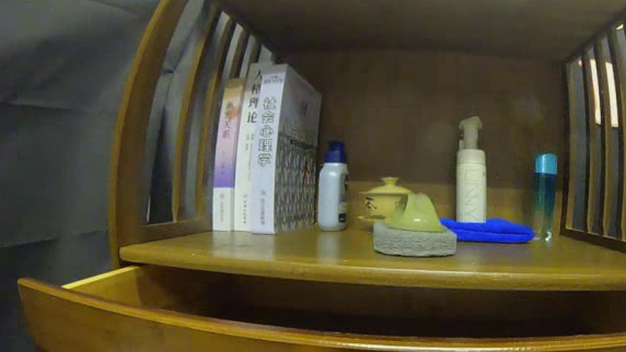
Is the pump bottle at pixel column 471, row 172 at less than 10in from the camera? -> No
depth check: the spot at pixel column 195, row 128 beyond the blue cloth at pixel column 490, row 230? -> Yes
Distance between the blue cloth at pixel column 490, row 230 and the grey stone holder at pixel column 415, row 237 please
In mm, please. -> They're about 155mm apart.
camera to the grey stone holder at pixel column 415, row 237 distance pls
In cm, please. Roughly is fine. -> Somewhere near 29cm.
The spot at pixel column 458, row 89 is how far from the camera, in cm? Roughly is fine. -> Roughly 57cm.
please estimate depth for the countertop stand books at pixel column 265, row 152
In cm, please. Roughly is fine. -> 45cm, roughly.
